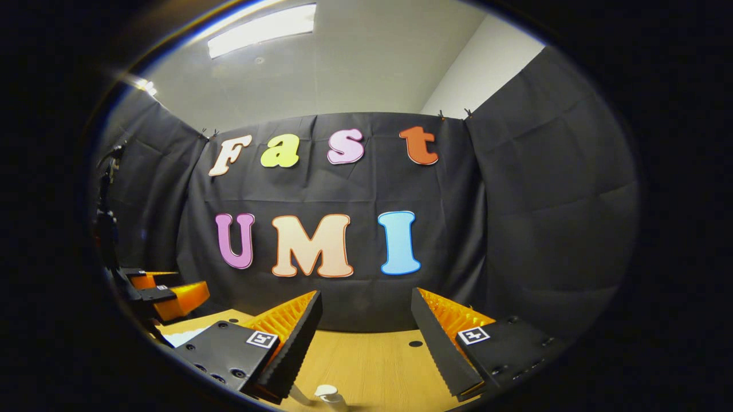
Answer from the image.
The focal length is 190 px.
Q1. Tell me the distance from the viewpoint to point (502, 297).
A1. roughly 60.8 centimetres

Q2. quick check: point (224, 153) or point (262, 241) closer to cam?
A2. point (262, 241)

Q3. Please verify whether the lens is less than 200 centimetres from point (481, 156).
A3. yep

